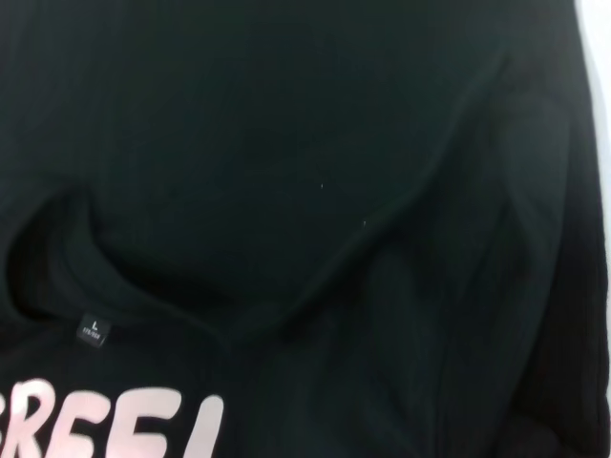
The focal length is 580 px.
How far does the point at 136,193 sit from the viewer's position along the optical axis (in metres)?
0.34

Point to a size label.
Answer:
[92,329]

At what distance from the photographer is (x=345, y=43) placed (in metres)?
0.32

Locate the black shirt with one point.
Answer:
(305,143)

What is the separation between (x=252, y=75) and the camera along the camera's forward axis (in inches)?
12.78

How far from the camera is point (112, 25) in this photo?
356 mm

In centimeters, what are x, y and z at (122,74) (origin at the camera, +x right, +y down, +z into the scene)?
(-11.3, -9.3, 34.8)

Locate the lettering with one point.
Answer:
(115, 424)

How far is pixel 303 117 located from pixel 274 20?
0.06 m

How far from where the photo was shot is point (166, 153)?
33.7cm

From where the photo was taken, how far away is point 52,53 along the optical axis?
374mm

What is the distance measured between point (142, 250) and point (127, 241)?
0.038ft

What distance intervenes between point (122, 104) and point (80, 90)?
0.04 meters

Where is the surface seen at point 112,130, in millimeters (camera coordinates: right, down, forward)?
(-118, -60, 346)

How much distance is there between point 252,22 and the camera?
325 mm

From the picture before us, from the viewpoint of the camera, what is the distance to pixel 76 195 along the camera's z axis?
1.131 feet

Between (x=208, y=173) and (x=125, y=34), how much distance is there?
0.333ft
